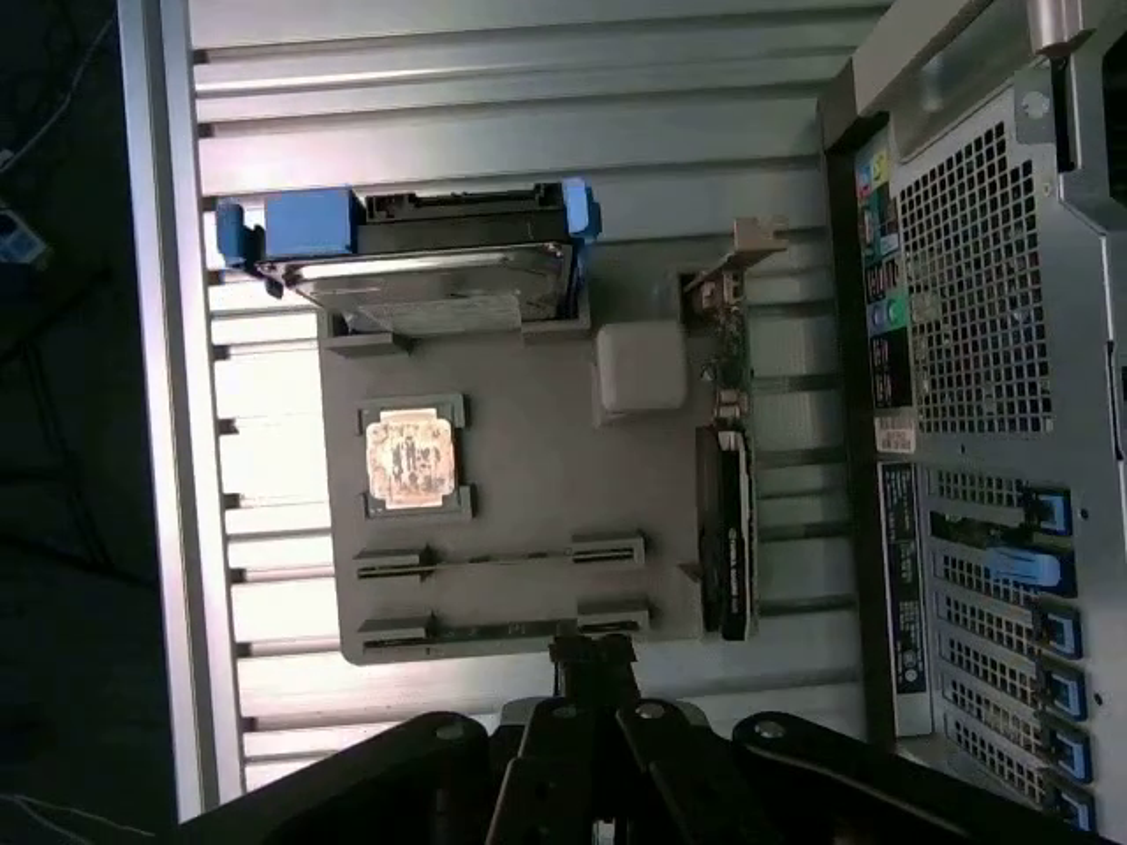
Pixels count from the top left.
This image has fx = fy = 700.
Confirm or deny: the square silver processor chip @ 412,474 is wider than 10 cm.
nope
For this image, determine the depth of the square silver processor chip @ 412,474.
Depth: 345 mm.
